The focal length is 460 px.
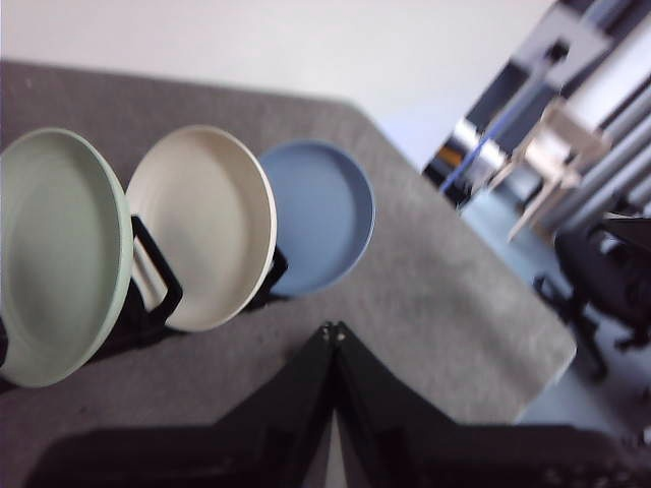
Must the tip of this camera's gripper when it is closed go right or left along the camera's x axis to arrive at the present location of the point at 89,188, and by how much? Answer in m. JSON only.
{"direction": "left", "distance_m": 0.191}

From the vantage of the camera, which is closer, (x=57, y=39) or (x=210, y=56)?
(x=57, y=39)

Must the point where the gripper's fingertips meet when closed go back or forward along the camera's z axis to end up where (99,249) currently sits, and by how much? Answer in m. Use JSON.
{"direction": "forward", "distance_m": 0.227}

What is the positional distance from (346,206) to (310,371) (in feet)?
1.54

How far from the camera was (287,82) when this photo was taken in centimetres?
98.6

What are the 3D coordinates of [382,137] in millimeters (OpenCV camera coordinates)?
(120, -258, 1114)

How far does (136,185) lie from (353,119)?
0.70m

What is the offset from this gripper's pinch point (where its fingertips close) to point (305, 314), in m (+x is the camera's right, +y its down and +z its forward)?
(-0.036, 0.065, 0.468)

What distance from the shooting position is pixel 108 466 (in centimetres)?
5.2

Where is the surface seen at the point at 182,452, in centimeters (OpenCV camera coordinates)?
(-1.7, 2.4, 5.4)

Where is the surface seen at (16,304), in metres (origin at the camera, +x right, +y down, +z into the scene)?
(-0.270, 0.051, 0.396)

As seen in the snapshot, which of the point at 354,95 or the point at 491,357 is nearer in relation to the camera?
the point at 491,357

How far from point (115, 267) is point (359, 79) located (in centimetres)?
90.1

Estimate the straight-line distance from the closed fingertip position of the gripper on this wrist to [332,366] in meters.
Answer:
0.02

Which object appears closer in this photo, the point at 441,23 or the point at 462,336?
the point at 462,336

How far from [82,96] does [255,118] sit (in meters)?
0.30

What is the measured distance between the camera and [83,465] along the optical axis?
52 millimetres

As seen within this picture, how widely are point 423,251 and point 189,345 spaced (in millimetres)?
489

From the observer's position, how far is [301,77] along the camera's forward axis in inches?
39.32

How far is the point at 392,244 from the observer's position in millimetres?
813

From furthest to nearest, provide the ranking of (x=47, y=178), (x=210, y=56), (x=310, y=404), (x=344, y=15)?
(x=344, y=15) > (x=210, y=56) > (x=47, y=178) > (x=310, y=404)

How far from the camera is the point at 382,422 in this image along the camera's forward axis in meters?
0.08

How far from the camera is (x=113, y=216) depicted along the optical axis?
0.34m

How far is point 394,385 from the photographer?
94 mm

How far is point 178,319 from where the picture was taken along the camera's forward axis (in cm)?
45.6

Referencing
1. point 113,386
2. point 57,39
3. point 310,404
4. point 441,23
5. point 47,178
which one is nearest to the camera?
point 310,404

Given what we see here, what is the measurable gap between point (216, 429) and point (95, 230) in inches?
13.84
